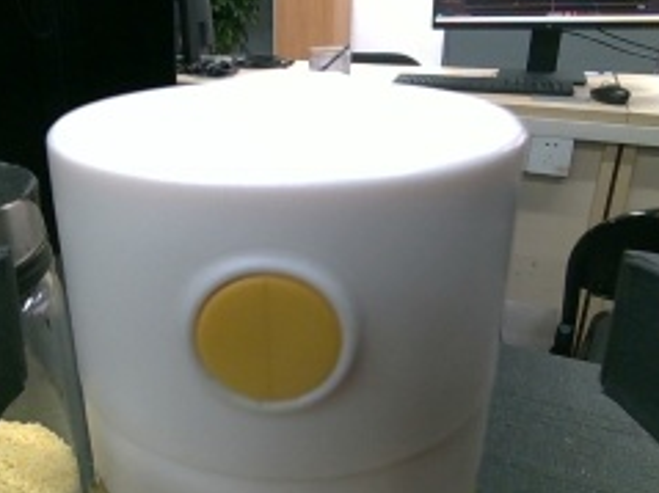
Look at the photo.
How far are point (630, 100) and point (15, 117) from each other in m? A rough figure will do. Just the number.
Answer: 1.4
Out of point (500, 158) and point (630, 100), which one is the farther away?
Answer: point (630, 100)
depth of point (525, 252)
Measure in m. A rough figure will do. Just the number.
Answer: 1.5
